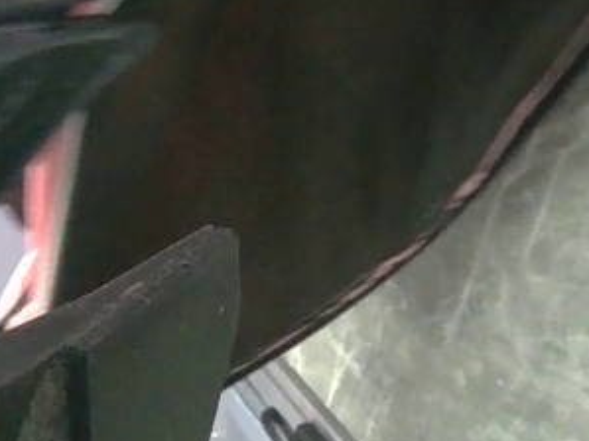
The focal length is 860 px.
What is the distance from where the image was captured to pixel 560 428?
0.39m

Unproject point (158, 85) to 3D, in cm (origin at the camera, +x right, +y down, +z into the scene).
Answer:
(-4.5, -4.7, 30.3)

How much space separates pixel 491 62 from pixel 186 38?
0.381ft

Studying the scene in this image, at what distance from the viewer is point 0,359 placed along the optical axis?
3.80 inches

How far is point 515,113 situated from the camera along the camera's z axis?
1.085ft

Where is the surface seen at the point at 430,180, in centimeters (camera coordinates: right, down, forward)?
(5.8, -1.7, 36.1)

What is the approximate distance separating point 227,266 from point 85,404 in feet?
0.17

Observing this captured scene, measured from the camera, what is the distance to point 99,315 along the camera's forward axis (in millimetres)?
108

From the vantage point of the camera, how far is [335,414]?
0.61m

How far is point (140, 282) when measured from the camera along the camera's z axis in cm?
12.0

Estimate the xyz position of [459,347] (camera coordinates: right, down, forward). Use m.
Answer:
(0.088, 0.067, 0.454)

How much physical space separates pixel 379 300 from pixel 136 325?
0.43 meters

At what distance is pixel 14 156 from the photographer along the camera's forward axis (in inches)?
10.88

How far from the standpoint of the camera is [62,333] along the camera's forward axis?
103 millimetres

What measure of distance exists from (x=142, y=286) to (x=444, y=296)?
36.2 centimetres

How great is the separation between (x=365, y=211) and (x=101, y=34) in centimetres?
14.4

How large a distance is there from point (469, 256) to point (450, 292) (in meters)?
0.03

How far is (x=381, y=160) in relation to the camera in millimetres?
358
